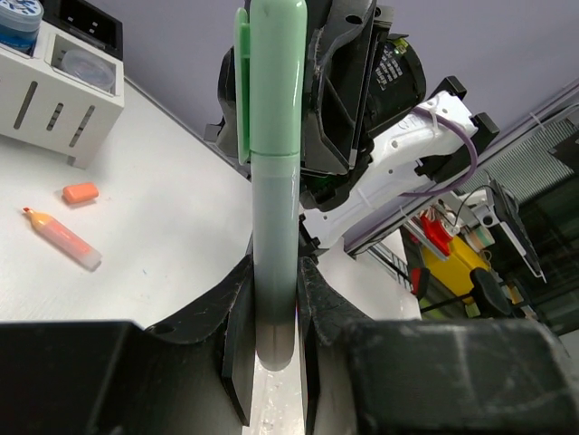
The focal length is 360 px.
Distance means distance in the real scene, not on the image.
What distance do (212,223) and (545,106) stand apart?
703mm

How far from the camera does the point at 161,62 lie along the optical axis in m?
0.737

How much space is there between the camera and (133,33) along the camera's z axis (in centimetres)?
70.9

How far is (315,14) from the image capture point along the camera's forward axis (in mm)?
169

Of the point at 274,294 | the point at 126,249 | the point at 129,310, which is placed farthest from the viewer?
the point at 126,249

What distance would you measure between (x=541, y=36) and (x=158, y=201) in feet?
2.445

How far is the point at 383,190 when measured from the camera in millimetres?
517

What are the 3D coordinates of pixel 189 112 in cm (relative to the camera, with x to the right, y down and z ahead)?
(-23.2, -24.8, 79.8)

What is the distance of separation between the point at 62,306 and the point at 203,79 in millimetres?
540

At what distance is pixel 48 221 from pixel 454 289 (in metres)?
3.963

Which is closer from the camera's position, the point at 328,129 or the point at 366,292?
the point at 328,129

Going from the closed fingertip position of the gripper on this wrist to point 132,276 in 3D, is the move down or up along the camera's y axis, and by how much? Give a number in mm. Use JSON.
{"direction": "down", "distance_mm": 57}

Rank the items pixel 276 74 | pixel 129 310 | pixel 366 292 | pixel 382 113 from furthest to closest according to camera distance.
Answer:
pixel 366 292
pixel 129 310
pixel 382 113
pixel 276 74

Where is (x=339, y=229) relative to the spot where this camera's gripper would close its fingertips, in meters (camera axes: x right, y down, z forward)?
(0.079, -0.005, 0.399)

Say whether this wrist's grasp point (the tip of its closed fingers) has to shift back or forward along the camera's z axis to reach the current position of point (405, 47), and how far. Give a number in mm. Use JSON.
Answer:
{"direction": "forward", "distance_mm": 106}

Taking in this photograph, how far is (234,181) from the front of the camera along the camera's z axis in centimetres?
77.8

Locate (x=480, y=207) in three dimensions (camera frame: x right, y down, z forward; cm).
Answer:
(48.8, -3.8, 91.0)

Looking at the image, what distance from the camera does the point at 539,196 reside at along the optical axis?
14.365 ft

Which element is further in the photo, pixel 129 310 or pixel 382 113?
pixel 129 310

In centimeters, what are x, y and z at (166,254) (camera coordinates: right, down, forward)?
(-19.1, 4.8, 53.5)

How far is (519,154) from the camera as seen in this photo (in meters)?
4.068

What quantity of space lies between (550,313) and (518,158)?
1774mm

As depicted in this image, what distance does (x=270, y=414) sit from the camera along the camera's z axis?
0.493 m

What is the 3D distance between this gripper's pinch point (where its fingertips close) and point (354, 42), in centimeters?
11.9

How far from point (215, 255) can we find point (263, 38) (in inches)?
21.68

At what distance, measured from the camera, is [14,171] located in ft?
1.441

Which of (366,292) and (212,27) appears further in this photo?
(366,292)
